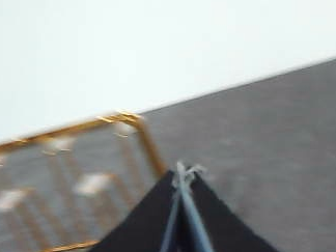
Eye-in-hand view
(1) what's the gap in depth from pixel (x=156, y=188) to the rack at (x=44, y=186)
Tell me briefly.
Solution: The extra depth of the rack at (x=44, y=186) over pixel (x=156, y=188) is 62.7 cm.
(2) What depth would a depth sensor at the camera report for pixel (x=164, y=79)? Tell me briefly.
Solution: Pixel (x=164, y=79) sits 83.5 cm from the camera.
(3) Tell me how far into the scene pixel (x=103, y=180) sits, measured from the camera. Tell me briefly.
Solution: The distance between the lens and pixel (x=103, y=180) is 36.5 cm.
